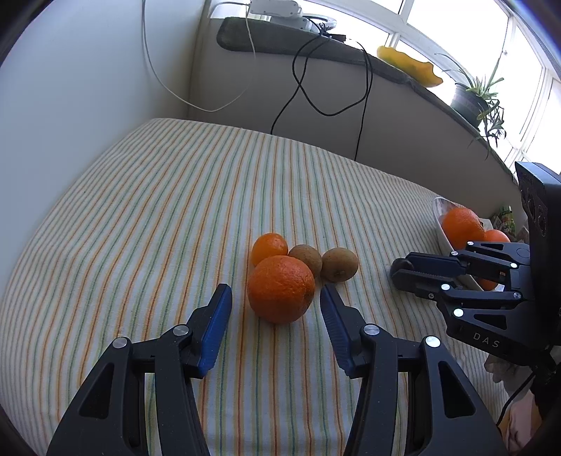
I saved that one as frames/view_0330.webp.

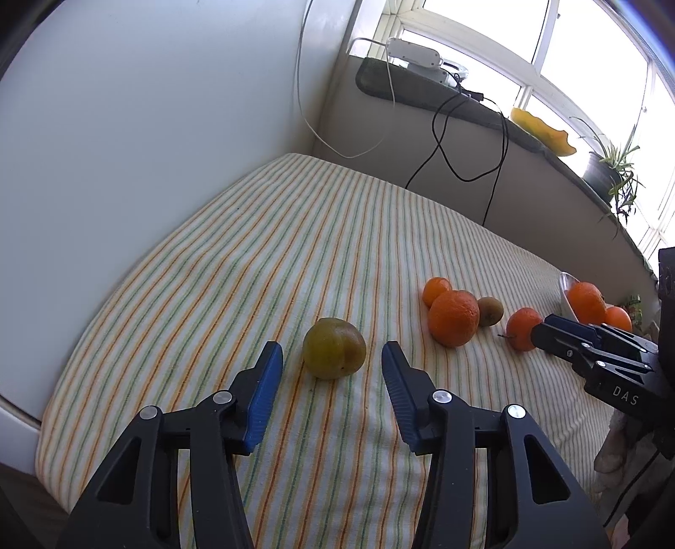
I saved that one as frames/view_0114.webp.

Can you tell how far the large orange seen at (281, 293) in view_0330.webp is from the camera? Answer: about 10.4 cm
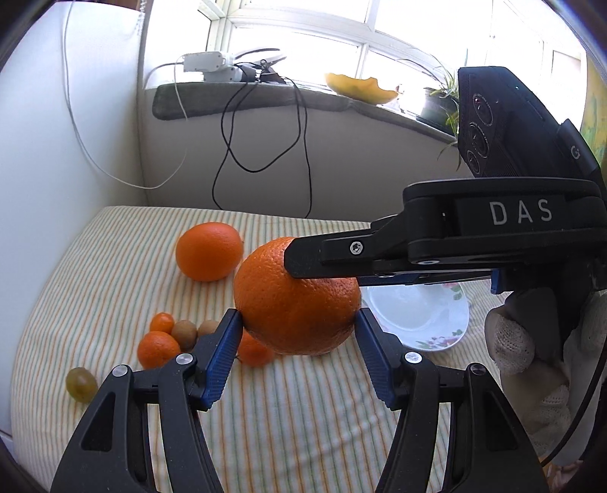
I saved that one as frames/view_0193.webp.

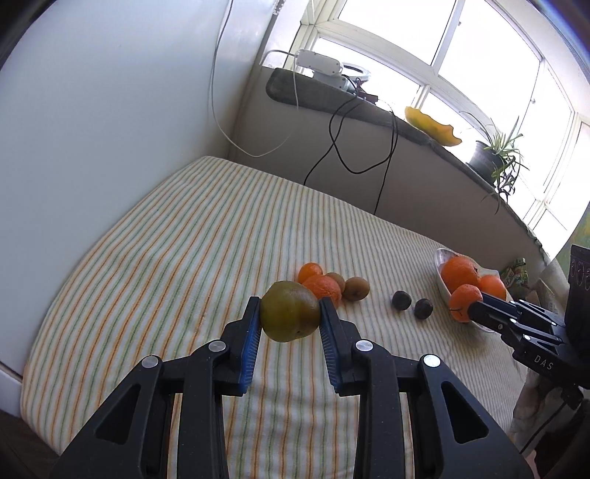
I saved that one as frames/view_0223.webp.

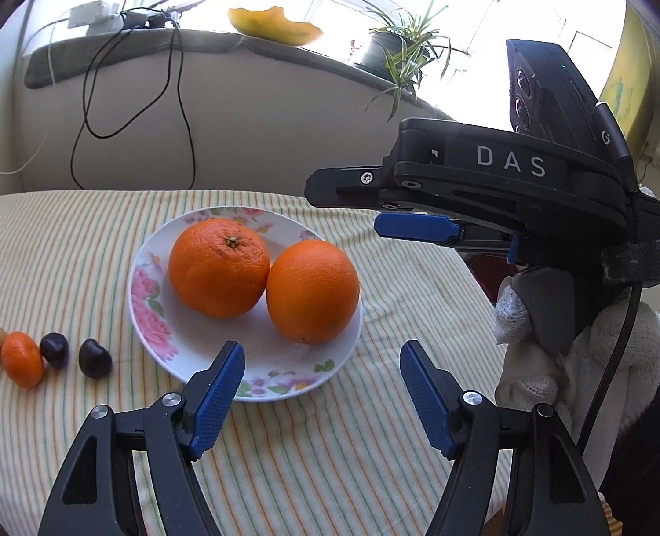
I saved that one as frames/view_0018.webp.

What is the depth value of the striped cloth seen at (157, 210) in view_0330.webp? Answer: about 15.4 cm
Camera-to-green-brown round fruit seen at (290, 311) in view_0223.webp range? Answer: about 10.2 cm
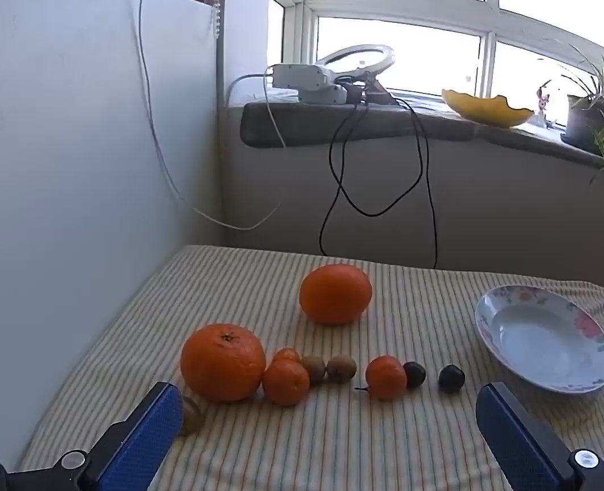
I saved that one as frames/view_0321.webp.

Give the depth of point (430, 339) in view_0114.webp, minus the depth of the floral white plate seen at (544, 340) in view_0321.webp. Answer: -15.0 cm
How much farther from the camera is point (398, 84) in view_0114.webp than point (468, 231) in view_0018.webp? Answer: 22.8 cm
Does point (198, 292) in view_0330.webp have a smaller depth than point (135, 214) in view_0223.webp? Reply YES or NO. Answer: YES
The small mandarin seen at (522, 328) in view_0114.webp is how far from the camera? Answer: about 16.9 cm
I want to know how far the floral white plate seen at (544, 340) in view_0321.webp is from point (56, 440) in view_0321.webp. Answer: about 51.1 cm
